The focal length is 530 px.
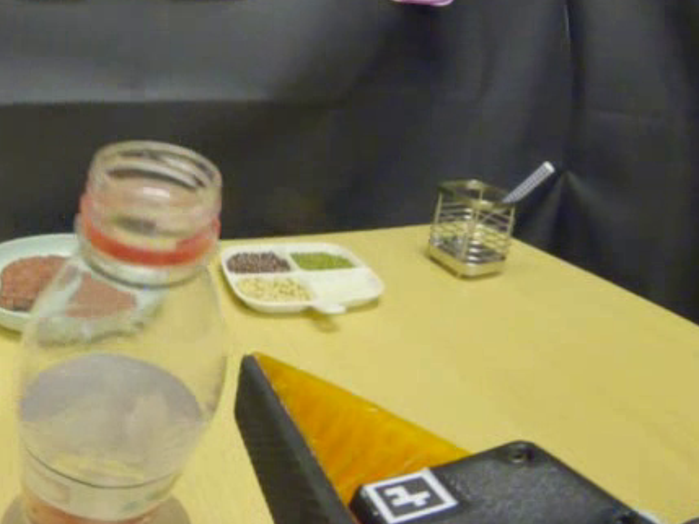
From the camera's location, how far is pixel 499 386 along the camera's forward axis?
41.7 centimetres

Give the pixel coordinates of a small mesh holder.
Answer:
(470, 227)

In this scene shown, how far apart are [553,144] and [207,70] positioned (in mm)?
779

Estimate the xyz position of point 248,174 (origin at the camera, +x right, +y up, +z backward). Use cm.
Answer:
(-14.1, 14.0, -73.5)

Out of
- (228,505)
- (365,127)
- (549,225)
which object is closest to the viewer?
(228,505)

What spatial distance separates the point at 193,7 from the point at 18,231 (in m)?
0.422

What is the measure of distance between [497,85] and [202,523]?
963mm

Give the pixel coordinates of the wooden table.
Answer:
(564, 378)

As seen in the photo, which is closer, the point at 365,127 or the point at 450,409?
the point at 450,409

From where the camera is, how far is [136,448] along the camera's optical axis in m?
0.125

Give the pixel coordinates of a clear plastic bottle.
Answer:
[121, 378]

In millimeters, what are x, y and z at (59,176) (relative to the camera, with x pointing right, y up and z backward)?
(-360, 120, -588)

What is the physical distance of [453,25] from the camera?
87.2 cm

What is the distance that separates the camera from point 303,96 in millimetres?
741

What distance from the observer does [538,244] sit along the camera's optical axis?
116.7cm

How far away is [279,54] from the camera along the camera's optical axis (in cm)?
69.8

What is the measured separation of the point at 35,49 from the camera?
20.38 inches

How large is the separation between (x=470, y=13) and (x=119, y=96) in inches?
26.40

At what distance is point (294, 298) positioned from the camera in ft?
1.659

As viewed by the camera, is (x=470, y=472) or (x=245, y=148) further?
(x=245, y=148)
